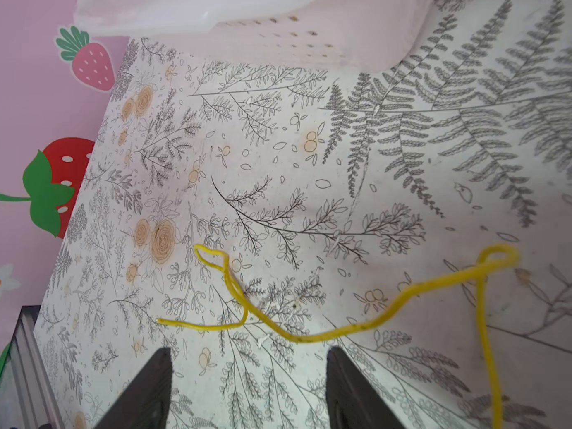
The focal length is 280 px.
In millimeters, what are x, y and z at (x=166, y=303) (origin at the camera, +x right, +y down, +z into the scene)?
(-106, 73, 233)

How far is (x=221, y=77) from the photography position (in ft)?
0.812

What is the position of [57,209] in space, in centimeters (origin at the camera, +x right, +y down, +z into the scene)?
(-38.7, -0.8, 42.1)

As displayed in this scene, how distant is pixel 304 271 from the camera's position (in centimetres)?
17.1

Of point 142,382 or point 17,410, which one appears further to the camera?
point 17,410

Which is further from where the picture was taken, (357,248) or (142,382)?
(357,248)

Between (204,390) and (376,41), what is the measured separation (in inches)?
8.78

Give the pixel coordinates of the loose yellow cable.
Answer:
(329, 334)

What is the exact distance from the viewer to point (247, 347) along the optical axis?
0.183 meters

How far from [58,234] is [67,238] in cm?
8.9

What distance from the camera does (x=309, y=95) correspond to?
0.192 metres

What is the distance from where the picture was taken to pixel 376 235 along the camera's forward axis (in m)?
0.154

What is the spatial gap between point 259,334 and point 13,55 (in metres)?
0.476

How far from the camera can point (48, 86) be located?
0.368m

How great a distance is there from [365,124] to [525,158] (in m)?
0.071

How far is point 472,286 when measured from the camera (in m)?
0.131

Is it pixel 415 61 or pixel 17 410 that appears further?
pixel 17 410

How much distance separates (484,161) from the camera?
5.37 inches
